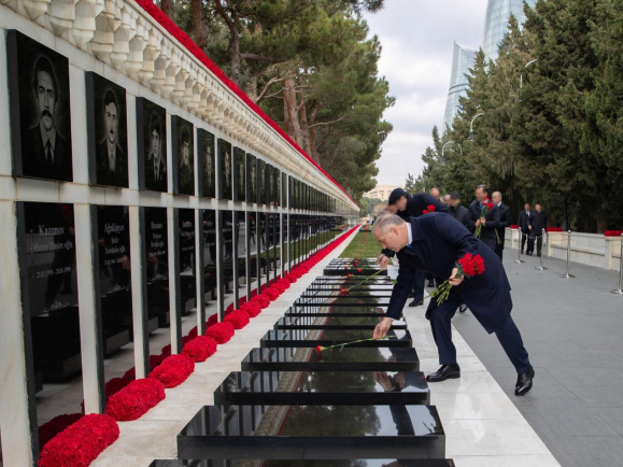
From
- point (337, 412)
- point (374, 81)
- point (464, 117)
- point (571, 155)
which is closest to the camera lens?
point (337, 412)

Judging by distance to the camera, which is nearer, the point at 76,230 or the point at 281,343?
the point at 76,230

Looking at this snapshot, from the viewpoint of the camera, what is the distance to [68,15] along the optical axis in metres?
3.82

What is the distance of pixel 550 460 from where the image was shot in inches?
140

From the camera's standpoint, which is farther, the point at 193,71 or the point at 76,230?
the point at 193,71

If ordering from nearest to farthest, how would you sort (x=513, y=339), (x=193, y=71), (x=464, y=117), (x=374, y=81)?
(x=513, y=339) < (x=193, y=71) < (x=374, y=81) < (x=464, y=117)

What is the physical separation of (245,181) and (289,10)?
7124mm

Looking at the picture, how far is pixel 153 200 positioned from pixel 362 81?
84.8 ft

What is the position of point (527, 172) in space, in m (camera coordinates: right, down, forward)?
(8.98, -2.52, 23.43)

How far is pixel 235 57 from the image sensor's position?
48.8 feet

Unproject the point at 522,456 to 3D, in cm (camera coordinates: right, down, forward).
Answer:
(136, 144, 362)

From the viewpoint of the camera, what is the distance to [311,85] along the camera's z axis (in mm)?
22927

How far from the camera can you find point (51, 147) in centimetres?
369

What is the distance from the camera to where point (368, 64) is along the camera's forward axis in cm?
2908

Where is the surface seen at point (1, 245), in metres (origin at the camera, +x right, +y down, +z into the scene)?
(-1.79, 0.07, 3.23)

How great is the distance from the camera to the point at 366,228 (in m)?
70.5

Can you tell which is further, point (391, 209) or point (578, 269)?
point (578, 269)

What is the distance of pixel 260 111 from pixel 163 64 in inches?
189

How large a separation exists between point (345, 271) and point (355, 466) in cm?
1022

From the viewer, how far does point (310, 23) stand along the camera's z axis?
50.4ft

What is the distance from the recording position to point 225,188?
8.00 m

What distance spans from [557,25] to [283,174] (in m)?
15.0

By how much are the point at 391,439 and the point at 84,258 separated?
8.41 ft
